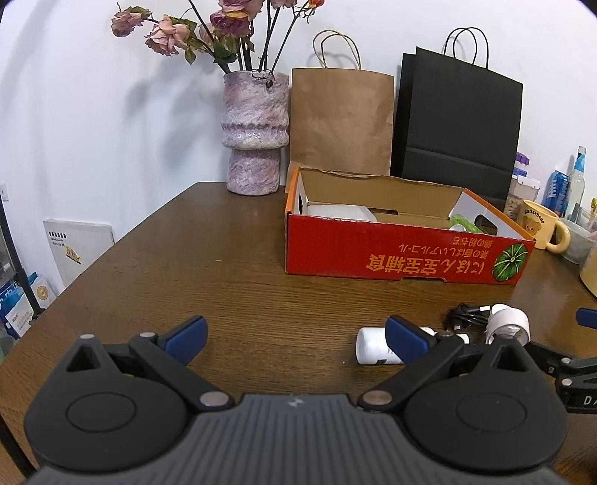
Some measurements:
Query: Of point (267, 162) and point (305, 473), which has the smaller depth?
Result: Point (305, 473)
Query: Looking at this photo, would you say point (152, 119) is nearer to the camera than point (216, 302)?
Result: No
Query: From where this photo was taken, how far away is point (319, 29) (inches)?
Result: 17.8 inches
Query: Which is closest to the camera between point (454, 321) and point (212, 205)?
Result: Point (454, 321)
